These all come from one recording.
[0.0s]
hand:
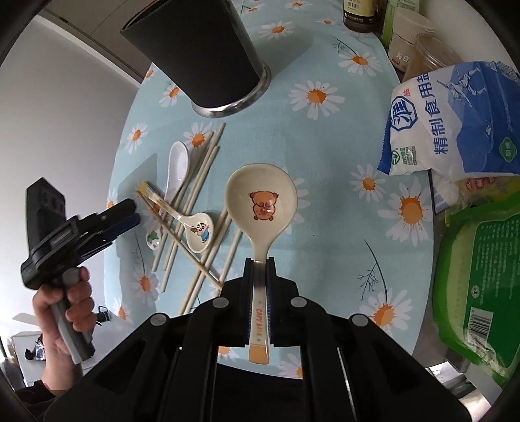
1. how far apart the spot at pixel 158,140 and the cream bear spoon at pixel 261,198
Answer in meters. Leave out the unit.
0.227
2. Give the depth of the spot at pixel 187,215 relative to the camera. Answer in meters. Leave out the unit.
0.221
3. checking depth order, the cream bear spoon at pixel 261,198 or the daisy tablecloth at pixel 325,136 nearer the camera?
cream bear spoon
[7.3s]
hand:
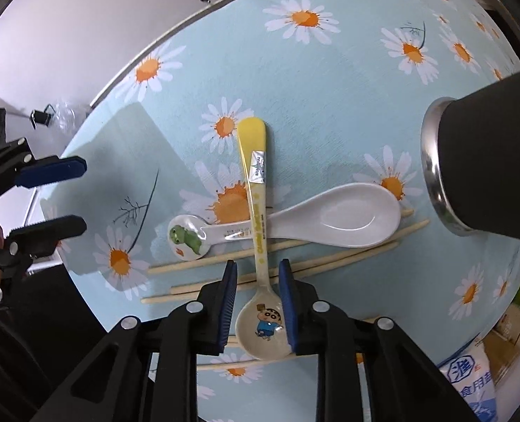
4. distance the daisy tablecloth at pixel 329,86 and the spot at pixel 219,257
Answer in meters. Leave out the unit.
0.134
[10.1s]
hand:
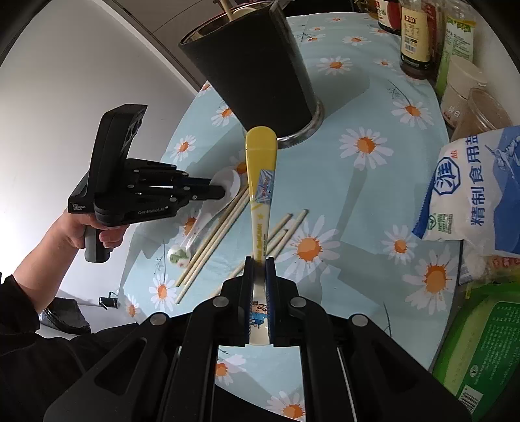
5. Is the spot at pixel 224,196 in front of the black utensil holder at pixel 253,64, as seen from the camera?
No
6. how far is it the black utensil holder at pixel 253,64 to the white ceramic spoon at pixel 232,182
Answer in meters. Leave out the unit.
0.146
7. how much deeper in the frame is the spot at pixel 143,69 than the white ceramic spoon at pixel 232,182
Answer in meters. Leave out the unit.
0.766
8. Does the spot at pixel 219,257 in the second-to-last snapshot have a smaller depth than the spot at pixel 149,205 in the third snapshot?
Yes
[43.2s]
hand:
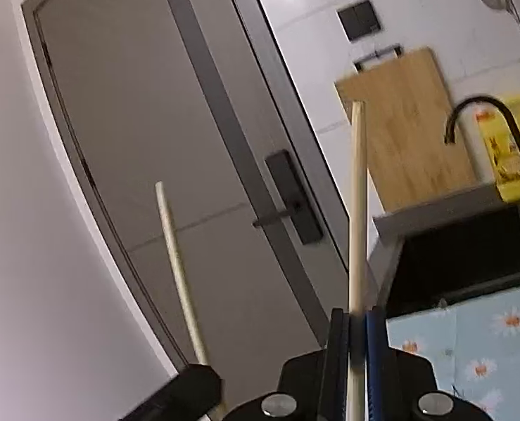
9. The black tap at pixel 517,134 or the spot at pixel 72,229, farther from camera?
spot at pixel 72,229
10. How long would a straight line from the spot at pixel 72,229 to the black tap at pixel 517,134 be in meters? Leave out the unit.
1.479
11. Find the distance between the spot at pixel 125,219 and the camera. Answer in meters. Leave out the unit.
1.530
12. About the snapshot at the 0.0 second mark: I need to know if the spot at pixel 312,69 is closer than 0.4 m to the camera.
Yes
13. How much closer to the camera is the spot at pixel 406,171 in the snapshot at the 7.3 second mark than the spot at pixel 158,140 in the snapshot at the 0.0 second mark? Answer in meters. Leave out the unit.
0.135
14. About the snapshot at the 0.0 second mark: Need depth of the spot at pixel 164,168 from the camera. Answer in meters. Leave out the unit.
0.245
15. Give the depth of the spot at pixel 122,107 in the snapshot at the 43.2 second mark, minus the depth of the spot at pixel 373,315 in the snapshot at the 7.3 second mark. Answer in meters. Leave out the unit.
1.253
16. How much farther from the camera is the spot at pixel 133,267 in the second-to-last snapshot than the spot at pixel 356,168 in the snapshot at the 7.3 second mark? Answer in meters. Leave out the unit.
0.165
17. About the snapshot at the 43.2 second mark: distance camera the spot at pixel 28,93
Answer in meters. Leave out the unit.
1.487
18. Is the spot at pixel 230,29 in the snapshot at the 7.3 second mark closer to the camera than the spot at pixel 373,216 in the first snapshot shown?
Yes
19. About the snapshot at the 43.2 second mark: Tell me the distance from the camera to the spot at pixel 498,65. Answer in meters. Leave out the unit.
0.874
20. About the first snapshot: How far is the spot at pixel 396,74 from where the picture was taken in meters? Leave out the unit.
0.158
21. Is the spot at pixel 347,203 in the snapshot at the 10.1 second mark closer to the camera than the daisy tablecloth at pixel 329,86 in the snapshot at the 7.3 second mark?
No
